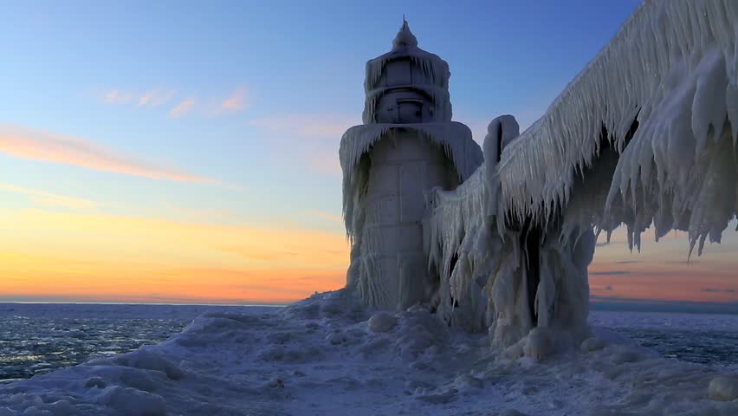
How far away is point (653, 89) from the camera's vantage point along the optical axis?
3.80m

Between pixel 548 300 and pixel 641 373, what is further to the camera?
pixel 548 300

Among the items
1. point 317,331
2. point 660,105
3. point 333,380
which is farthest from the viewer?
point 317,331

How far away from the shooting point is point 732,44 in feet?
9.88

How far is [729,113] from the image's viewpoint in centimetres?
292

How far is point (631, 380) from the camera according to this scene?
5.32 metres

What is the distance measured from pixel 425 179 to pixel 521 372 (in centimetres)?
720

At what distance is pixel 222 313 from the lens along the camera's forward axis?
11547mm

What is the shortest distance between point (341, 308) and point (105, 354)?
22.6 feet

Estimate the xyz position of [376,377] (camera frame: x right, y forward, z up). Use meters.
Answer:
(0.11, 7.80, -2.50)

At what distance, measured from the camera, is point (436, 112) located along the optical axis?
571 inches

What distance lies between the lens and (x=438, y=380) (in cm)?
767

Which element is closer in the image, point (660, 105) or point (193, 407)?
point (660, 105)

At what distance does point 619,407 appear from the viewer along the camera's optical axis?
459cm

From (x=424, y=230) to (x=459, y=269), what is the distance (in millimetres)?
4497

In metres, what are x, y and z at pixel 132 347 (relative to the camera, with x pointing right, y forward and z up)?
(-7.47, 16.64, -4.41)

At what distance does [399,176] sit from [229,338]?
5.87 m

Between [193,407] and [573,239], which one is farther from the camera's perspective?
[573,239]

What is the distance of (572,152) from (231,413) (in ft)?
13.7

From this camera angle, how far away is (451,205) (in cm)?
1047

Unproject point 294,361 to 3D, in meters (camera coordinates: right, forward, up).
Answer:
(-1.28, 9.02, -2.63)

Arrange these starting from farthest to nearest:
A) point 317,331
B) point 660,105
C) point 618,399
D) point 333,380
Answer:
1. point 317,331
2. point 333,380
3. point 618,399
4. point 660,105

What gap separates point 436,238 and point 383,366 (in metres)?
3.92
